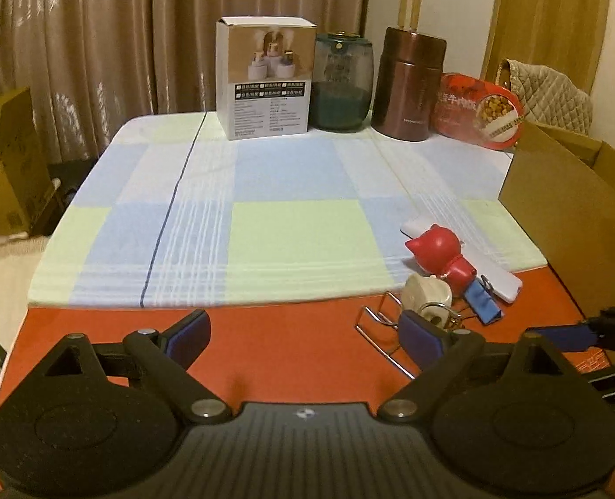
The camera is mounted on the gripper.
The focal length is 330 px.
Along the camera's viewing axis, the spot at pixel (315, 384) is 21.5 cm out.
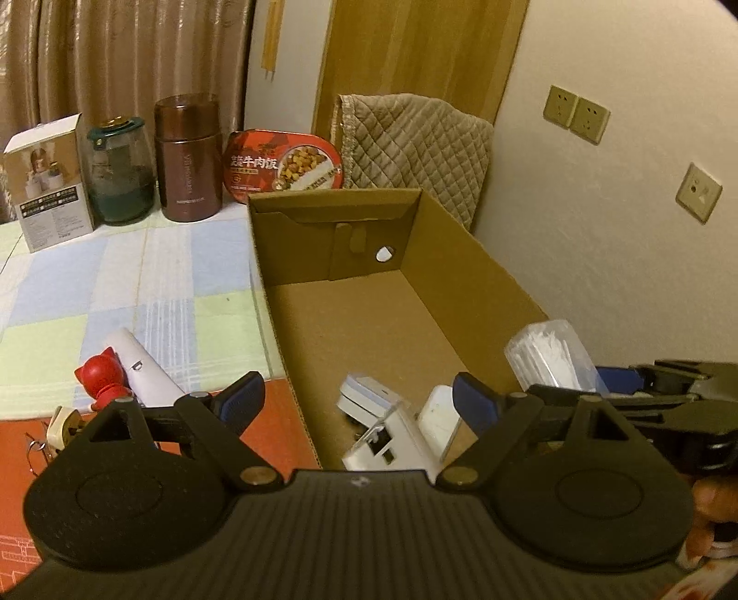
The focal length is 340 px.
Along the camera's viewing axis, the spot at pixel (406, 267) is 47.4 cm out.
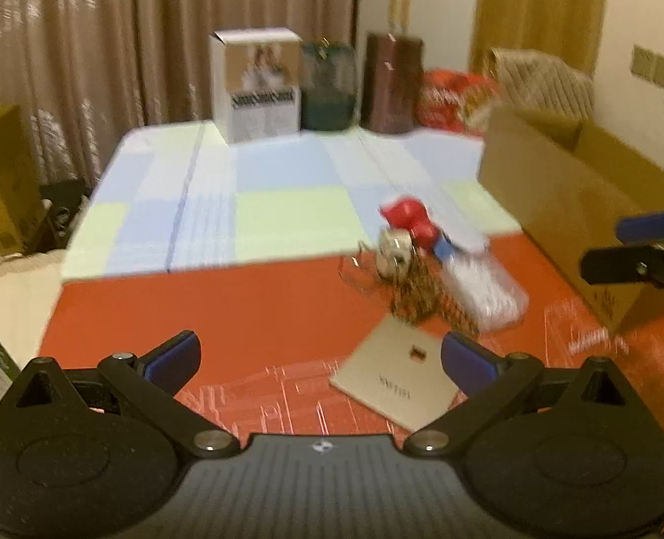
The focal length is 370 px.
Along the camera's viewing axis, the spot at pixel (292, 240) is 40.6 cm out.
